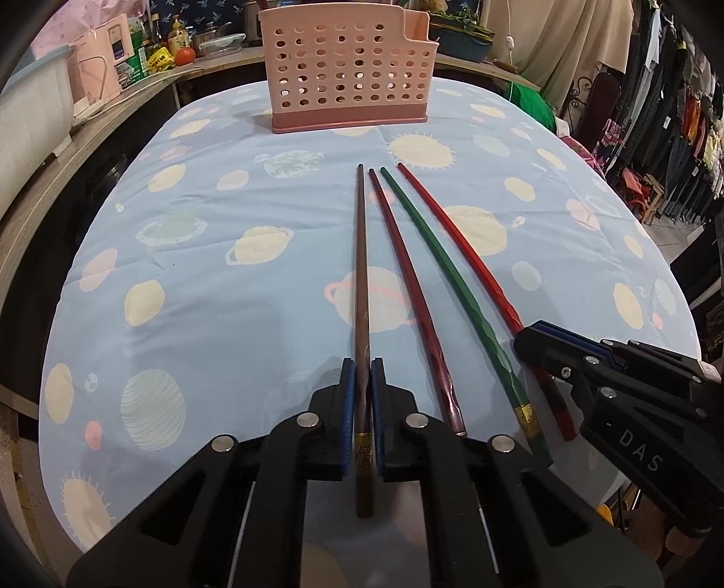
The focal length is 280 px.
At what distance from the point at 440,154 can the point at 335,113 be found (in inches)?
4.73

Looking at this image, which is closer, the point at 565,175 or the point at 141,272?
the point at 141,272

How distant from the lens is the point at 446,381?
0.407ft

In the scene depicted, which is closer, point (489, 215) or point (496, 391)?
point (496, 391)

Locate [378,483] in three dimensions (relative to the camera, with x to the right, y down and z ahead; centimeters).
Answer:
(0.7, 8.2, 10.0)

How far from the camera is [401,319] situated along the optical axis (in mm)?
144

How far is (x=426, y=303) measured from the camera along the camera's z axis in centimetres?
15.0

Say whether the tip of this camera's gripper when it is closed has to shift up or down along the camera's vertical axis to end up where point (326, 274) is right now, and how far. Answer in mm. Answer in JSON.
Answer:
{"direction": "up", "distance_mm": 45}

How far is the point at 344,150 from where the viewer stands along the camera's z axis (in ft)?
0.762

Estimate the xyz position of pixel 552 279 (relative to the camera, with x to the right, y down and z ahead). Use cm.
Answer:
(13.5, -1.0, 16.5)

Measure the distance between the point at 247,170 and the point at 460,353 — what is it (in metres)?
0.221

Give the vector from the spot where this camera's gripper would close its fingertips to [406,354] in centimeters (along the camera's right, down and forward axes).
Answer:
(2.2, -0.4, 0.3)

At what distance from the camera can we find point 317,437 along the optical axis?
0.243ft

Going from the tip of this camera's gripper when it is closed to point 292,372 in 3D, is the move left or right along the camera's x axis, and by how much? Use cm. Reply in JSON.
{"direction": "left", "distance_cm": 3.3}

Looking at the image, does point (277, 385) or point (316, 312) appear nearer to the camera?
point (277, 385)

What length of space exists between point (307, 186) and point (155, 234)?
128 mm

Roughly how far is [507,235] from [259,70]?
748 millimetres

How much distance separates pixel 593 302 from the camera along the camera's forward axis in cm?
15.6

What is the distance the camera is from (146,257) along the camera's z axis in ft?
0.522

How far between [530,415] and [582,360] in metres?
0.039

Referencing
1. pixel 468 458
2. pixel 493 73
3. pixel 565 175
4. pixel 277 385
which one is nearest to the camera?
pixel 468 458

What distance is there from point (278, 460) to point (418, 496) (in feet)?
0.244

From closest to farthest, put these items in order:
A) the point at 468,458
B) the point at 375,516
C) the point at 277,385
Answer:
1. the point at 468,458
2. the point at 375,516
3. the point at 277,385

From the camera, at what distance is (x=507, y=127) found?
30.9 centimetres

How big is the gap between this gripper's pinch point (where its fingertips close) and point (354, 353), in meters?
0.007

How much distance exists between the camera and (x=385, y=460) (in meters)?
0.066

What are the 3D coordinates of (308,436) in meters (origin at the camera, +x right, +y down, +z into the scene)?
(-0.016, 0.042, 0.072)
